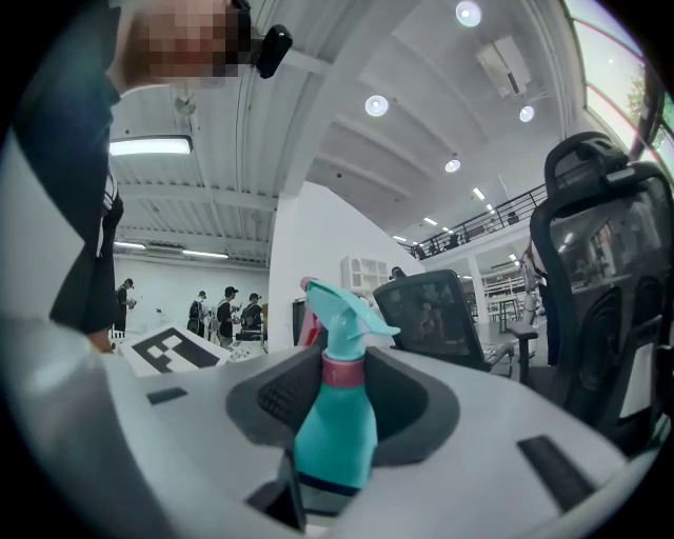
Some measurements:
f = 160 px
### Is the camera closer to the point at 359,216 than to the pink collar at 342,370?
No.

### distance from camera to the point at 292,156? Use a full sentence.
Relative to the camera, the point at 292,156 sits at a depth of 1.4 metres.

### How far does the camera sit from the point at 328,218? Use a full sentence.
The depth of the point at 328,218 is 3.2 metres.

### Tell me the distance between the camera and the point at 353,135. Use a full sentence.
Seen from the camera, the point at 353,135 lies at a depth of 3.8 metres.

### Verify: the point at 357,242 has smaller depth from the camera than the point at 443,201.
Yes.

### Can you tell how far the point at 483,245 is from the camera? Use a full sentence.
The point at 483,245 is at a depth of 4.1 metres.

### Let me check the distance from the pink collar at 342,370 to the point at 328,218. Reply in plain English.
Straight-line distance, the pink collar at 342,370 to the point at 328,218: 3.3 metres.

